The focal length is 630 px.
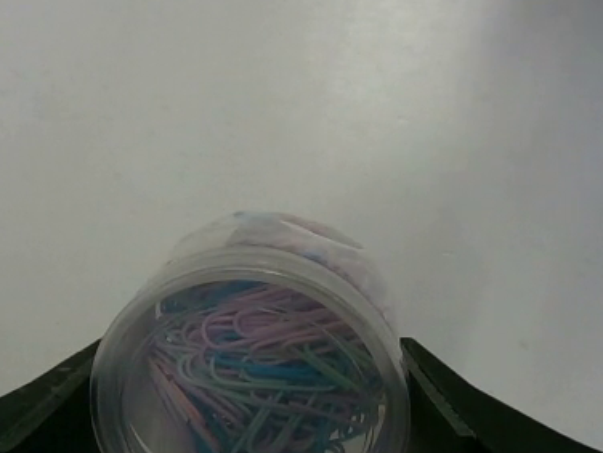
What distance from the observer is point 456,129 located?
0.315 m

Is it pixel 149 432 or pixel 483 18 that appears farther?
pixel 483 18

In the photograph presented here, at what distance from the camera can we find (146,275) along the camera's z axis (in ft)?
1.115

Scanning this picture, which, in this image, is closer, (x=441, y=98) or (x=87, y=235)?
(x=441, y=98)

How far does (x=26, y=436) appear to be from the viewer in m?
0.086

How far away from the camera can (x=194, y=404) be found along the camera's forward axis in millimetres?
121

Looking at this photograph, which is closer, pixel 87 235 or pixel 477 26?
pixel 477 26

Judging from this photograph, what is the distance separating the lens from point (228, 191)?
0.330 m

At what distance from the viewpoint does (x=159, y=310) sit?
116 millimetres

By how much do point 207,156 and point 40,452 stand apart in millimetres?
249

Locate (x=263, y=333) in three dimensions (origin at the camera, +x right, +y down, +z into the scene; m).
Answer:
(-0.007, 0.020, 0.117)

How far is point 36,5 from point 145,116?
80 mm

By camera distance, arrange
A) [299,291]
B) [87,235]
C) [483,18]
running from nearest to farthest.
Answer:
[299,291] → [483,18] → [87,235]

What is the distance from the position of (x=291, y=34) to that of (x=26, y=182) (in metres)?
0.163

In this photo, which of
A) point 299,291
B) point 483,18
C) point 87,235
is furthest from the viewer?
point 87,235

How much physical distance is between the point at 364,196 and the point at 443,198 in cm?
3.9

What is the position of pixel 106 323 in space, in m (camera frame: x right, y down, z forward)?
(-0.110, 0.054, 0.345)

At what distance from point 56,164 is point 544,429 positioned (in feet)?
1.010

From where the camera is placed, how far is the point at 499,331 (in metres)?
0.323

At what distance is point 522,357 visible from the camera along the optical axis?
32.3 cm

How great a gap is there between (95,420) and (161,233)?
0.737 ft

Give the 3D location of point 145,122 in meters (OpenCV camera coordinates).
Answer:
(-0.082, -0.054, 0.331)

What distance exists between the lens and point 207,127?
1.075 feet
